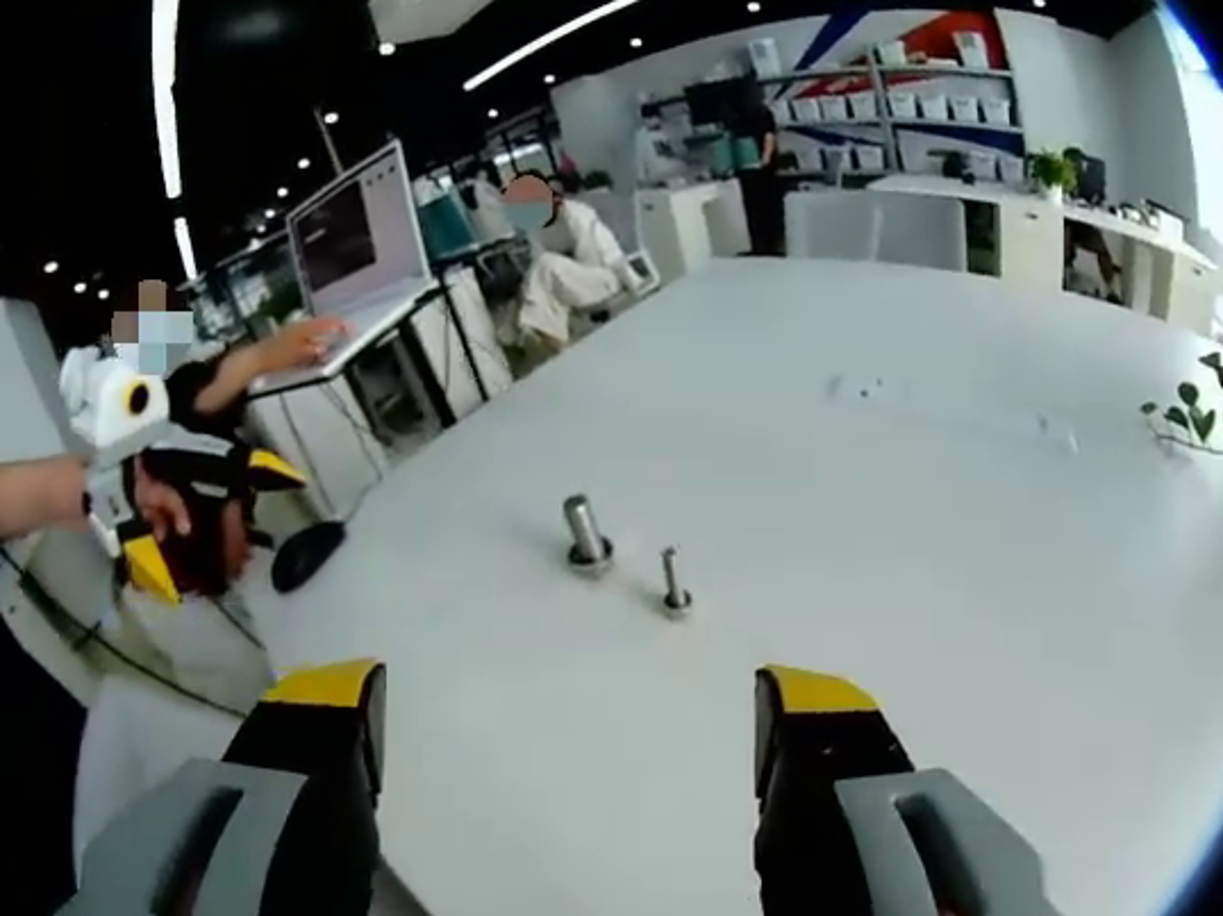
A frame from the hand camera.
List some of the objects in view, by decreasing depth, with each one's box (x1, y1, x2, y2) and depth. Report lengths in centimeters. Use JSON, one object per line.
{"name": "white storage bin", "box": [855, 145, 884, 170], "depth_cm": 312.5}
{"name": "white chair", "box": [784, 191, 880, 261], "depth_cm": 88.8}
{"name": "black computer mouse", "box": [271, 521, 346, 593], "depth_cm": 47.9}

